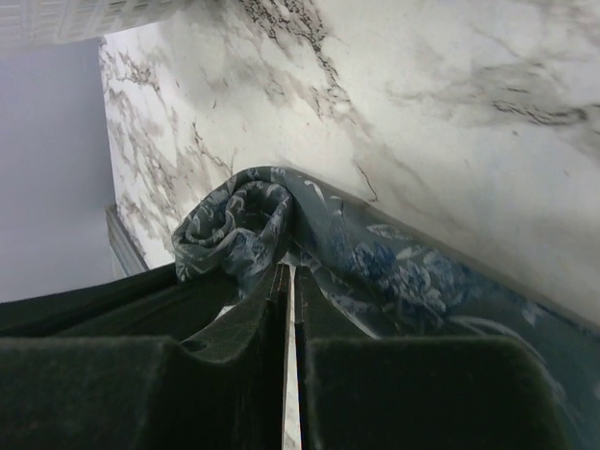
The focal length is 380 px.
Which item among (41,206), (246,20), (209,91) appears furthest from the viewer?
(41,206)

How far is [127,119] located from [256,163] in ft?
0.796

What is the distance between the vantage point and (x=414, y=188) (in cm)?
12.2

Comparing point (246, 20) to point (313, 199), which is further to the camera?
point (246, 20)

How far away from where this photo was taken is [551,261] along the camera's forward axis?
9.4cm

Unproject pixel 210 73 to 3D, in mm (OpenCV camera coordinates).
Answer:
(-51, -87, 215)

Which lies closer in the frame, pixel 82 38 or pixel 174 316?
pixel 174 316

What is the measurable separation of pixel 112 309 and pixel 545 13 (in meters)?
0.145

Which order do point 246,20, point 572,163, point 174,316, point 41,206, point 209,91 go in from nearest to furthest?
point 572,163, point 174,316, point 246,20, point 209,91, point 41,206

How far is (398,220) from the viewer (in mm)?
131

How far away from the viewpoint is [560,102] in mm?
85

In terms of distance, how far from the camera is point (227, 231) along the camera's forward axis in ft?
0.493

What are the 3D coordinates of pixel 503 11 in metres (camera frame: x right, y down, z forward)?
(0.049, -0.052, 0.090)

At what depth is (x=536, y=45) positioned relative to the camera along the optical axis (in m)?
0.086

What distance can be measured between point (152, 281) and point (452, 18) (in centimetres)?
12.6

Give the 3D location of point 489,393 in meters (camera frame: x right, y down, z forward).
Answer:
(0.015, 0.013, 0.029)

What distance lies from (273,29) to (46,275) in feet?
1.878

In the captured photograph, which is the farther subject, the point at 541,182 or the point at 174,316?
the point at 174,316

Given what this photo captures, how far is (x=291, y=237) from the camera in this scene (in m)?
0.168

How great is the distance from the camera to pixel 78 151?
1.628 ft

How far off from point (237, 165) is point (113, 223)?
1.367 feet

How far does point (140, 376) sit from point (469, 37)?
10.7 cm

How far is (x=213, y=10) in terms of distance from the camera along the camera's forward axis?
7.74 inches
